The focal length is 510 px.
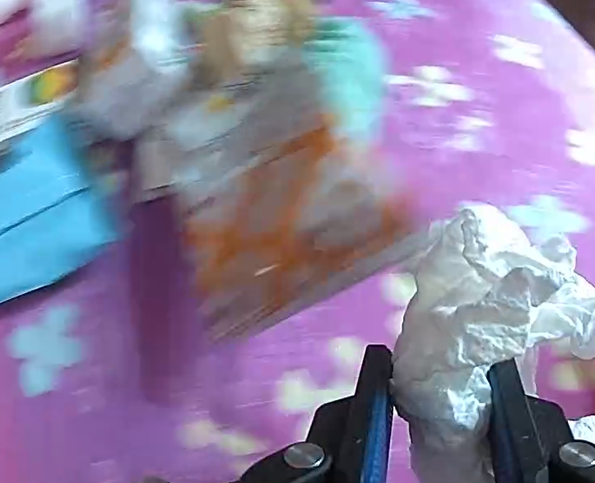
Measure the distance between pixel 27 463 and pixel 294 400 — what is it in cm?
12.3

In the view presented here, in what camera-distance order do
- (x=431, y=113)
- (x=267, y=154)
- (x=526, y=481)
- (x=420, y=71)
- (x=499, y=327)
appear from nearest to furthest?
1. (x=526, y=481)
2. (x=499, y=327)
3. (x=267, y=154)
4. (x=431, y=113)
5. (x=420, y=71)

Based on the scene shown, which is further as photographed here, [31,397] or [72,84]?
[72,84]

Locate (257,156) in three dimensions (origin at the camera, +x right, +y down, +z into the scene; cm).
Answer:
(-1.5, -3.0, 18.3)

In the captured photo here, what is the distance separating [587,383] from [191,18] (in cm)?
30.3

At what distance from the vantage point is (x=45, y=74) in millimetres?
268

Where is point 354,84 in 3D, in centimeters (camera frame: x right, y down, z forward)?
(2.5, -7.5, 23.2)

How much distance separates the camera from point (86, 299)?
221 mm

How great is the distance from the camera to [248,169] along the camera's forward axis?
18.3cm

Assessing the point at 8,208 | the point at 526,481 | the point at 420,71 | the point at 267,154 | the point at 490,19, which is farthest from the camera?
the point at 490,19

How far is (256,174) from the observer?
180mm

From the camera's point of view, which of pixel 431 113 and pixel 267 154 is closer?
pixel 267 154

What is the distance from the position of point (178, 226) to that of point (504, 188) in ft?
0.57

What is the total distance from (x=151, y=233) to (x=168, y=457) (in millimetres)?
106

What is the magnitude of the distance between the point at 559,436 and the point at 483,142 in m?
0.23

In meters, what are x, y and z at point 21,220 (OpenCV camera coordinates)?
(-0.134, -0.009, 0.215)

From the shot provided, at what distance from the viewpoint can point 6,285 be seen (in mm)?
206

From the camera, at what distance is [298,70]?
20.1 centimetres

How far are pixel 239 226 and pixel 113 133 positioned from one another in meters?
0.12

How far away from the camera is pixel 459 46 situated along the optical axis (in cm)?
33.6

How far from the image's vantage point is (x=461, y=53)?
0.33 meters

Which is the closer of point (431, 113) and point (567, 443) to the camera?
point (567, 443)

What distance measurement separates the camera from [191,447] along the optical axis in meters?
0.19
